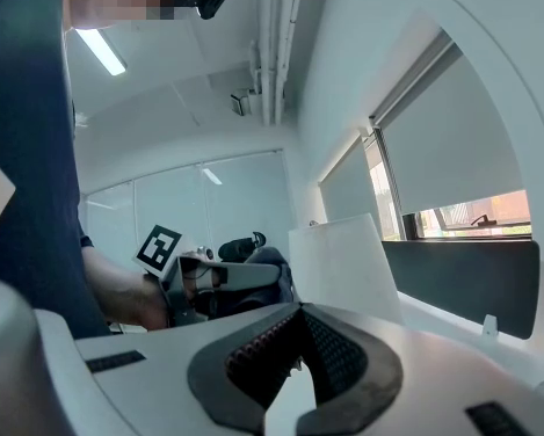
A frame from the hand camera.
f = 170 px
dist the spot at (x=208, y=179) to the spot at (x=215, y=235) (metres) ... 0.879
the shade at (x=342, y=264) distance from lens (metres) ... 0.162
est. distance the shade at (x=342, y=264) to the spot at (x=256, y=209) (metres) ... 2.501
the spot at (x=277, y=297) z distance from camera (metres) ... 0.218
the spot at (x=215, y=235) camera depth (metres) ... 2.628
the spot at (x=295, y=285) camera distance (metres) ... 0.202
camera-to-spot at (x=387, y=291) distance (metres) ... 0.156
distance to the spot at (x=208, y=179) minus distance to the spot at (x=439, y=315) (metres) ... 2.331
